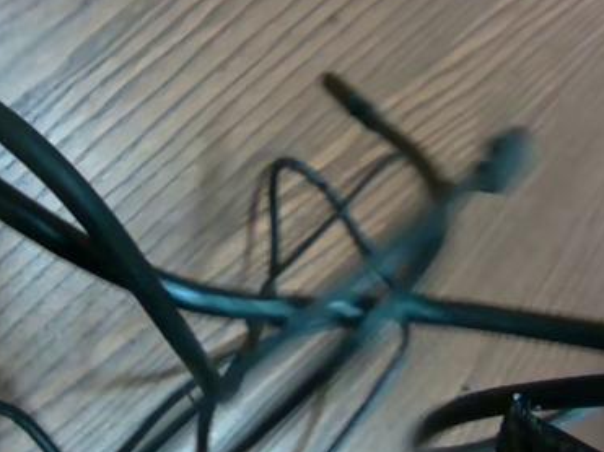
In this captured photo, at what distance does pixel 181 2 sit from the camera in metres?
0.236

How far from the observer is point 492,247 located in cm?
34.3

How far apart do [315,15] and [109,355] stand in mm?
193

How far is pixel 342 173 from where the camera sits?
0.923ft

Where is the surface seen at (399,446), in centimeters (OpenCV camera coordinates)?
(5.4, 12.3, 29.6)

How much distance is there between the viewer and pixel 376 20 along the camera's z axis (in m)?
0.298

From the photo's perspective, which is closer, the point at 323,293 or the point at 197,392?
the point at 197,392

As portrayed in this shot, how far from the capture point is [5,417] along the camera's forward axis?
0.188 metres

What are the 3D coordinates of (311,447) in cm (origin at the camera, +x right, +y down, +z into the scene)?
(0.5, 11.2, 26.5)

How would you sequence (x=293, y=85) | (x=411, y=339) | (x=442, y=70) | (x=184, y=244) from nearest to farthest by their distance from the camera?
1. (x=184, y=244)
2. (x=293, y=85)
3. (x=411, y=339)
4. (x=442, y=70)

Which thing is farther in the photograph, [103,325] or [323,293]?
[323,293]

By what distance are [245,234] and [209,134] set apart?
0.162ft

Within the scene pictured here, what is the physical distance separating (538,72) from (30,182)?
328 mm

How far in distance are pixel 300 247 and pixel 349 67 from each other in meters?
0.100

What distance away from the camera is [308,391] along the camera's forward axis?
26.5cm

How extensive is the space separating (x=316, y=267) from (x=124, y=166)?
0.107m

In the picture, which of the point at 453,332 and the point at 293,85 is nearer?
the point at 293,85

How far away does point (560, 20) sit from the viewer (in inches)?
15.34

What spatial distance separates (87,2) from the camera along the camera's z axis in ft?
0.698

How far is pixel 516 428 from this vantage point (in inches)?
3.65

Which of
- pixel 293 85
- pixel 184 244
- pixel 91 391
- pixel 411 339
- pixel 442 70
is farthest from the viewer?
pixel 442 70

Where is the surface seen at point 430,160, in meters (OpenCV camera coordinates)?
(0.073, -0.038, 0.317)

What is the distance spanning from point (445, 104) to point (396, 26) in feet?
0.178
